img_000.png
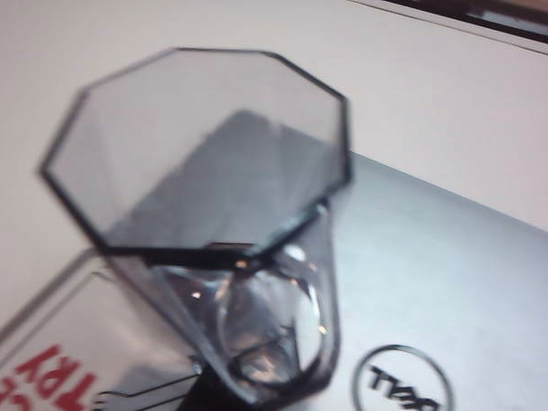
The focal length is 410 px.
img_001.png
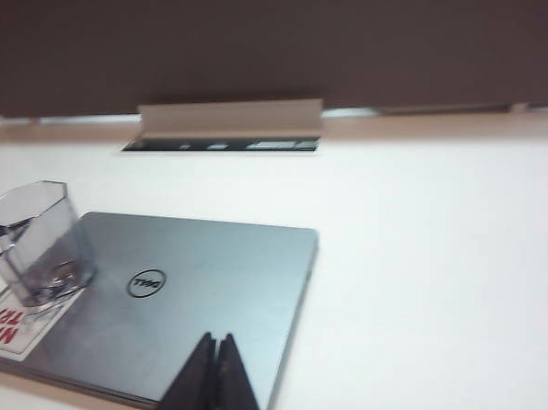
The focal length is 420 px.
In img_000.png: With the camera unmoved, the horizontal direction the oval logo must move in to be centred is left.
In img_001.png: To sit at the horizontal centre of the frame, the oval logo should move right.
